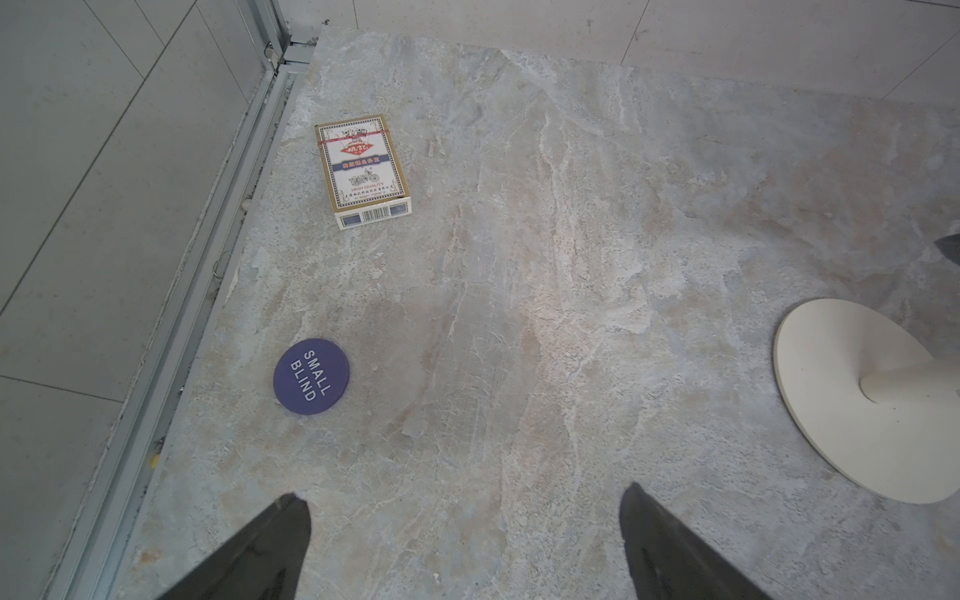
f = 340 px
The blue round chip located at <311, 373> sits 0.160 m from the gripper's fingertips.
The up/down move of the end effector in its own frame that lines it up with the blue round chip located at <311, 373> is 0.043 m down.
